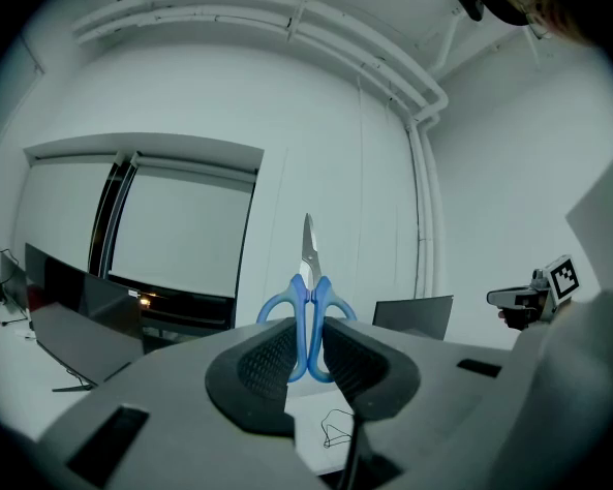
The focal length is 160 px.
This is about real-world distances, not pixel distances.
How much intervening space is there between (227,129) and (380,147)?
38.46 inches

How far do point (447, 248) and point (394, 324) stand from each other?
3.145 feet

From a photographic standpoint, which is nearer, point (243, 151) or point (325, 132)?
point (243, 151)

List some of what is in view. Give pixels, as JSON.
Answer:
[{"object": "blue-handled steel scissors", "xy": [310, 301]}]

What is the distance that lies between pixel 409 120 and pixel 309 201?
1388mm

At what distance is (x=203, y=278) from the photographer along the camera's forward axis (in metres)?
0.647

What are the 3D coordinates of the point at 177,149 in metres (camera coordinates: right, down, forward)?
(-0.625, -0.459, 0.555)

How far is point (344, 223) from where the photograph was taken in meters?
0.758

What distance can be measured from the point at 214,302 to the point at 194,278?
0.145 metres

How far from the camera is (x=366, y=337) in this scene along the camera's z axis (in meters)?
0.069

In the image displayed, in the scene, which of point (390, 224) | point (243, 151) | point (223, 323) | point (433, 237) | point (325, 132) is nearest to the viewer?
point (243, 151)

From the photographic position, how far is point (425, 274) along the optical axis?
88.0 centimetres

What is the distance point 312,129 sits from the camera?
2.424 ft

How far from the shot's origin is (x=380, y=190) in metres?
0.885

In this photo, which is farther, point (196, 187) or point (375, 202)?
point (375, 202)

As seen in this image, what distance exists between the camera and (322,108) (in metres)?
0.781

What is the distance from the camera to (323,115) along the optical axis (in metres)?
0.778

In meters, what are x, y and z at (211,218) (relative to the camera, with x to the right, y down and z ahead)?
(-0.458, -0.126, 0.682)
